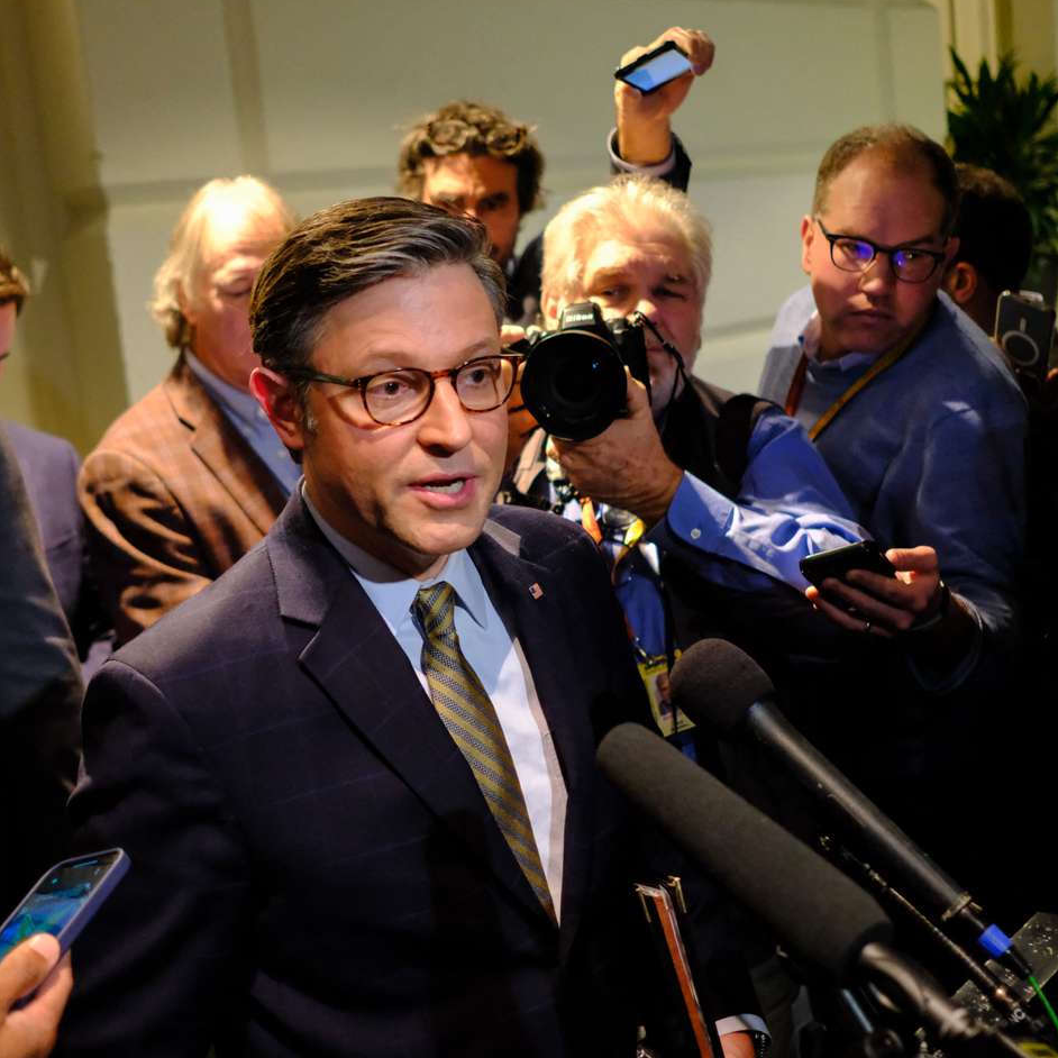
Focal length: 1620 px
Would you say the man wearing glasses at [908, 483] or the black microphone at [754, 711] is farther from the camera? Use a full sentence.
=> Between the black microphone at [754, 711] and the man wearing glasses at [908, 483], the one that lies farther from the camera is the man wearing glasses.
